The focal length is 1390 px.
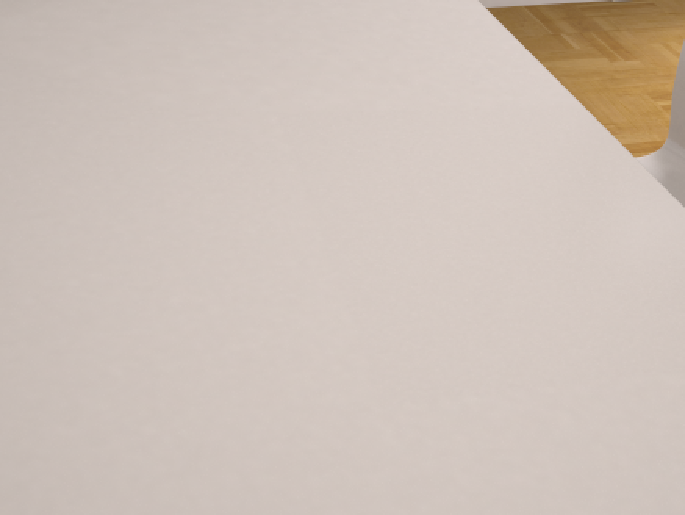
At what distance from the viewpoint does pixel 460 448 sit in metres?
1.30

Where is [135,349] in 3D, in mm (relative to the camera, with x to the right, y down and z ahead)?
(-209, 93, 1425)

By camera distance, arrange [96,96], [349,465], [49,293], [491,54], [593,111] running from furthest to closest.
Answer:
1. [593,111]
2. [491,54]
3. [96,96]
4. [49,293]
5. [349,465]

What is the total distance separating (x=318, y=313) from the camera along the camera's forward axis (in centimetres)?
149

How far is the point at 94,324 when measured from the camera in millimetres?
1462

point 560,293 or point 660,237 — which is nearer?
point 560,293

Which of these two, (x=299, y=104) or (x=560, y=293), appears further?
(x=299, y=104)

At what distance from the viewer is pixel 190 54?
2.10m

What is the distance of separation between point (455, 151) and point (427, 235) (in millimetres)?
236

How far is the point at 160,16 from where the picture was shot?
223cm

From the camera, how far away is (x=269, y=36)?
2173 millimetres

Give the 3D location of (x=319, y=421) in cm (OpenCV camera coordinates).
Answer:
(-2, 16, 133)

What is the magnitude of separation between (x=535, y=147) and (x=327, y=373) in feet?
1.97

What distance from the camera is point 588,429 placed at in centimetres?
133

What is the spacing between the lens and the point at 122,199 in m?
1.70

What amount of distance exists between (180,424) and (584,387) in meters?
0.40

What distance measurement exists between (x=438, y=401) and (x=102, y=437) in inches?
12.7

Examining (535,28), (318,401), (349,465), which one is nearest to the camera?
(349,465)

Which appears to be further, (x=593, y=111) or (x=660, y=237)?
(x=593, y=111)

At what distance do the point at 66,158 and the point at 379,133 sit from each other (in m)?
0.41

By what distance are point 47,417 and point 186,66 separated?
853 millimetres

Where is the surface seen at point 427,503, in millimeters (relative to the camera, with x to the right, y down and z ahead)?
(76, 217, 1233)

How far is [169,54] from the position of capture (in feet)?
6.89
